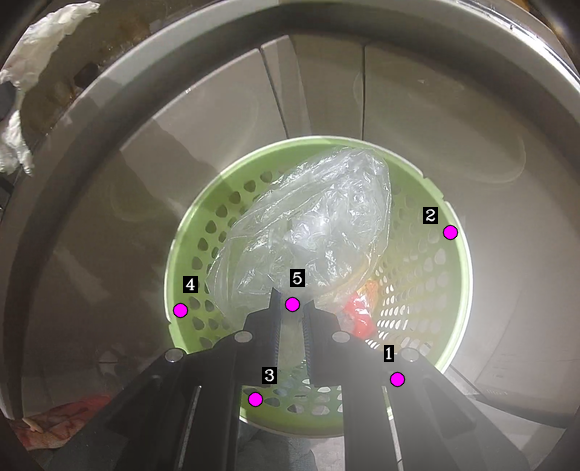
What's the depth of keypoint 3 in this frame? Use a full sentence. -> Along the camera's viewing axis, keypoint 3 is 15.2 centimetres out.
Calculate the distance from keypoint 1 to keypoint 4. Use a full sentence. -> Measured point to point, keypoint 1 and keypoint 4 are 18.2 centimetres apart.
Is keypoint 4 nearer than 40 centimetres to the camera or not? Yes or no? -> Yes.
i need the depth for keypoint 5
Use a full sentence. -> Keypoint 5 sits 12.0 centimetres from the camera.
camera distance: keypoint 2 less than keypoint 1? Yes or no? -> No.
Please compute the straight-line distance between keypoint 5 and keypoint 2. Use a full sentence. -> The estimated distance from keypoint 2 to keypoint 5 is 14.4 centimetres.
